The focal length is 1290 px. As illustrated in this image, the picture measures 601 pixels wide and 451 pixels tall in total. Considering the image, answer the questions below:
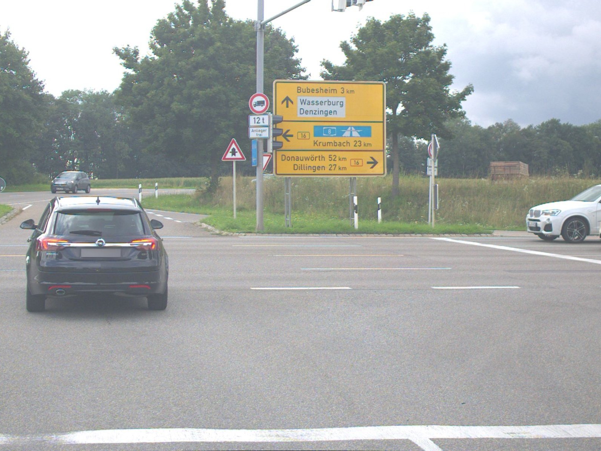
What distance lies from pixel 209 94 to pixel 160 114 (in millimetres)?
2937

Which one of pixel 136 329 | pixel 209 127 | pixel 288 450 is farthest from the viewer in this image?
pixel 209 127

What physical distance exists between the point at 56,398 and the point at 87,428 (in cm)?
135

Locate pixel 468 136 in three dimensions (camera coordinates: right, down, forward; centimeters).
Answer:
(721, -381, 5532)

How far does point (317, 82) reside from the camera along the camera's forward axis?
37842mm

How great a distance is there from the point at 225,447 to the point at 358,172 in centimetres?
3018

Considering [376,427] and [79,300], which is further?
[79,300]

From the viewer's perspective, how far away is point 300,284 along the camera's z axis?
69.6 feet

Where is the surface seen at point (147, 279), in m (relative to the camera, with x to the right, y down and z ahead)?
(-1.88, 0.65, 15.73)

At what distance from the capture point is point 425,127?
5408 centimetres

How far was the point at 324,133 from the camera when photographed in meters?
38.0

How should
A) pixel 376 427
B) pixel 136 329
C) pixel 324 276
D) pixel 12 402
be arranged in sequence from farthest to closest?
pixel 324 276, pixel 136 329, pixel 12 402, pixel 376 427

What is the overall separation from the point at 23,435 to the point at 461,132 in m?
47.6

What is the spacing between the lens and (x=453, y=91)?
5434 centimetres

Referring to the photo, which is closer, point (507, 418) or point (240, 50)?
point (507, 418)

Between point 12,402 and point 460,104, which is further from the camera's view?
point 460,104

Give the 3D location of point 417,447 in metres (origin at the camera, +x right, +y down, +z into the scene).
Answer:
(0.76, 1.42, 8.32)

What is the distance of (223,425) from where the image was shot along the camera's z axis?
8.98 metres

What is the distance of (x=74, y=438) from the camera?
851 cm

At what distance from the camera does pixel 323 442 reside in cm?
847

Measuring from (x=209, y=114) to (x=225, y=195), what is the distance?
462cm

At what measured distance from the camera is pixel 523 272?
24.2m

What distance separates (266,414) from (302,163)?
93.9 feet
